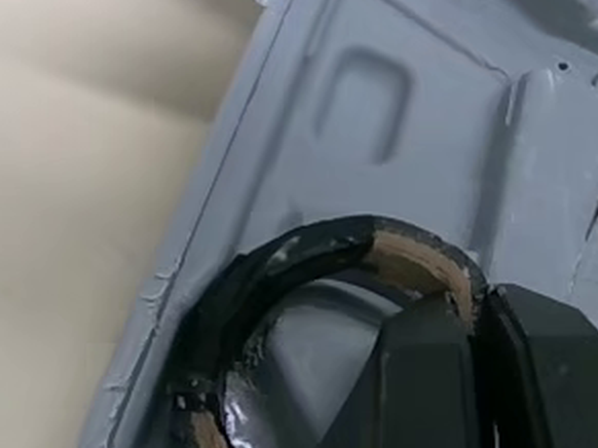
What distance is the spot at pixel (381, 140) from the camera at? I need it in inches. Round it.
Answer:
5 in
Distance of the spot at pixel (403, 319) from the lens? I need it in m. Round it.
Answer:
0.09 m
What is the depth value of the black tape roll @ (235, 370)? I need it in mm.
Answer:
107 mm
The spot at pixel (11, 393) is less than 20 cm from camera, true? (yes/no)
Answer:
yes
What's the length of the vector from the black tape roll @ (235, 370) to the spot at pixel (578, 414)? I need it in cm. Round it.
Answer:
5 cm
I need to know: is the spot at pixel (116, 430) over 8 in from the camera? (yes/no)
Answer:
no
